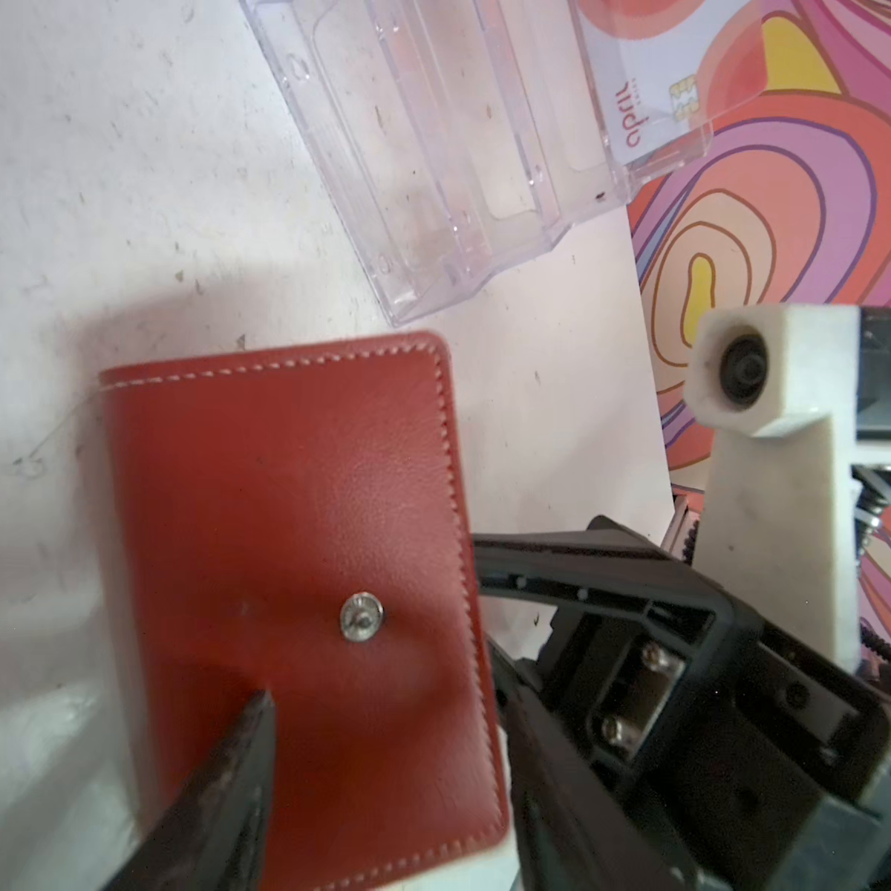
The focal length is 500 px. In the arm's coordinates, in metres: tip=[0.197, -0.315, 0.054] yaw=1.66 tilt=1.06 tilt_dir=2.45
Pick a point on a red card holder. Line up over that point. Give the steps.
Red card holder: at (285, 462)
Going straight down, the gripper lands at: (380, 723)
Gap right in the image ~ -0.020 m
Gap up in the image ~ 0.045 m
Image right, in the arm's axes = (cos(yaw), sin(yaw)) = (cos(1.66), sin(1.66)) = (-0.089, 0.996)
Image up, in the arm's axes = (-sin(yaw), cos(yaw)) = (-0.996, -0.089)
Move = gap right * image right + gap up * image up = -0.020 * (-0.089, 0.996) + 0.045 * (-0.996, -0.089) = (-0.043, -0.024) m
New position = tip + move = (0.197, -0.315) + (-0.043, -0.024) = (0.154, -0.339) m
Length of the move = sqrt((-0.043)**2 + (-0.024)**2) = 0.049 m
Lined up before moving (within 0.02 m)? 0.049 >= 0.02, so no
